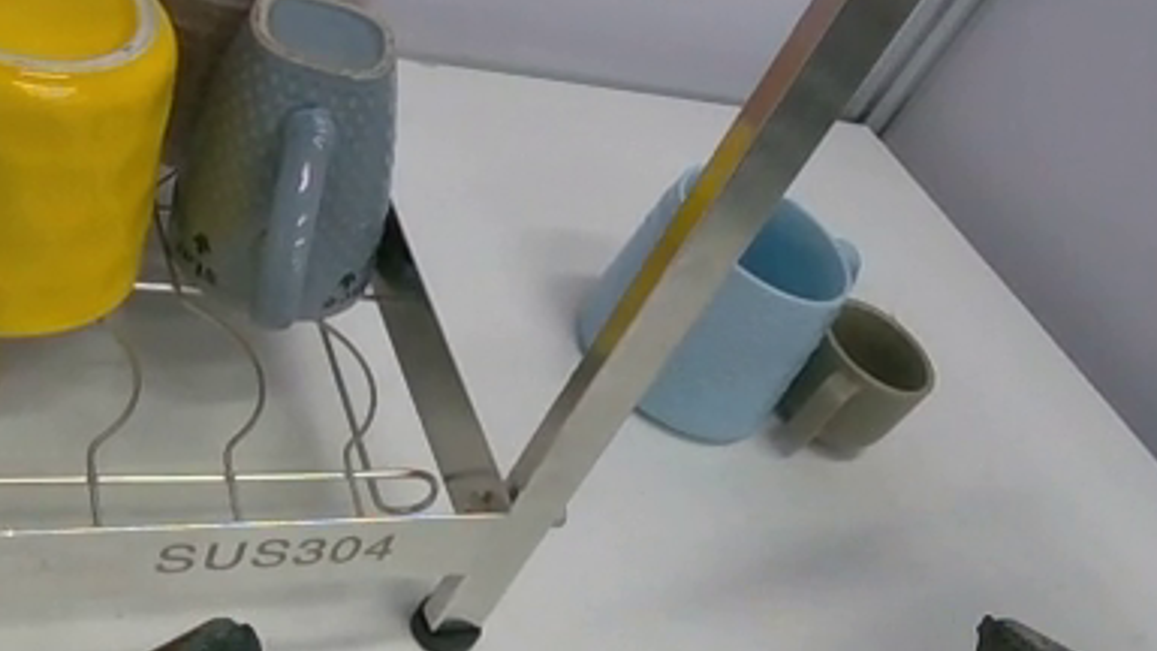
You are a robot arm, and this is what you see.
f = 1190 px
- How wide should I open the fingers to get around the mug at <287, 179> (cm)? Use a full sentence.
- To fit around the mug at <287, 179>, the fingers should spread 5.9 centimeters.
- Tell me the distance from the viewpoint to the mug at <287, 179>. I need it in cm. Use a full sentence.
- The distance between the lens and the mug at <287, 179> is 34.4 centimeters.
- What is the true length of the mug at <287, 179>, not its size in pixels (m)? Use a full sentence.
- In the real world, the longest dimension of the mug at <287, 179> is about 0.100 meters.
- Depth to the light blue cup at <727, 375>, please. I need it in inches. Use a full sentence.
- The camera is separated from the light blue cup at <727, 375> by 20.4 inches.
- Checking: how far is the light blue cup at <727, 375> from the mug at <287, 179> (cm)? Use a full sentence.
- The distance of the light blue cup at <727, 375> from the mug at <287, 179> is about 22.9 centimeters.
